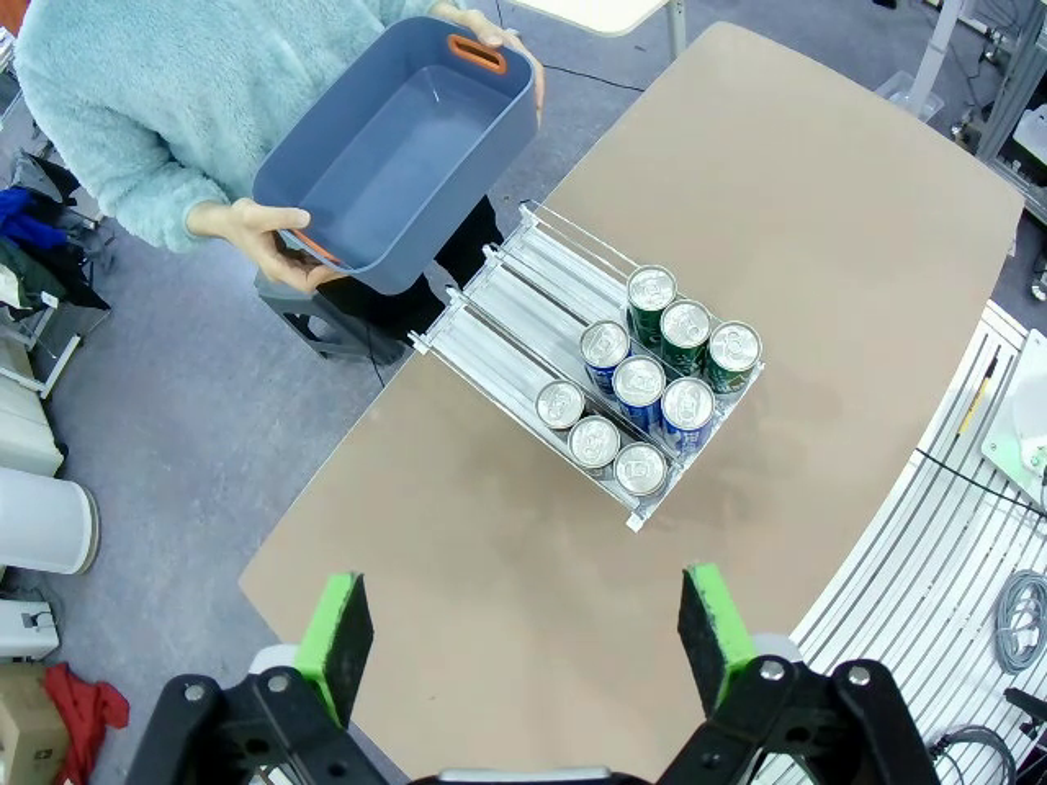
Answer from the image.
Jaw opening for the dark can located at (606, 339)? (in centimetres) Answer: Probably around 4.4 centimeters.
